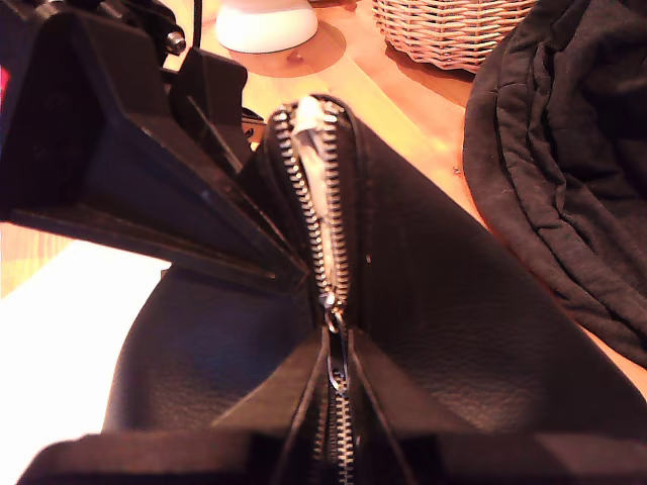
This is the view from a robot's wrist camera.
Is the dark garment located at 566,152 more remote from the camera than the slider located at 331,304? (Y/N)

Y.

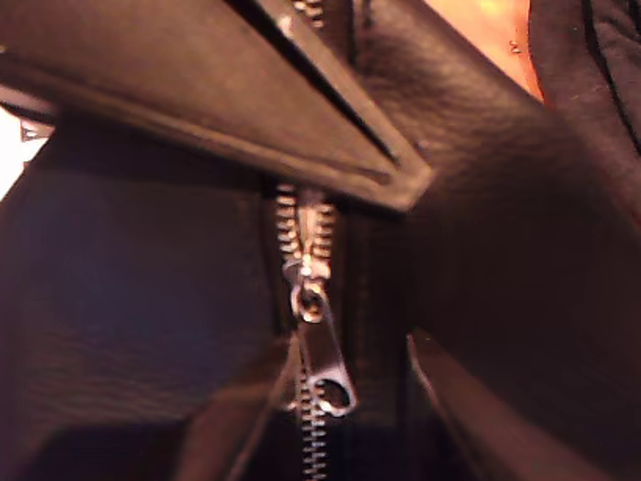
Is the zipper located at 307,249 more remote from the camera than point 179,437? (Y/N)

Y.

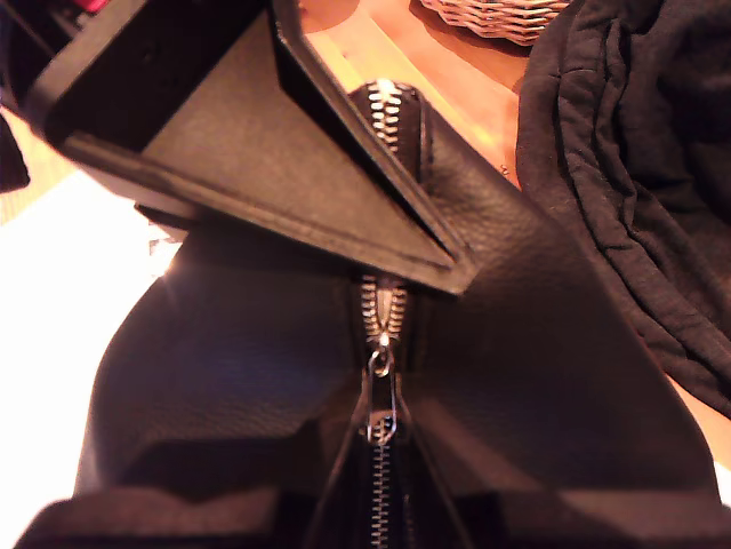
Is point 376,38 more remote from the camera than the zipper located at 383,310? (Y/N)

Y.

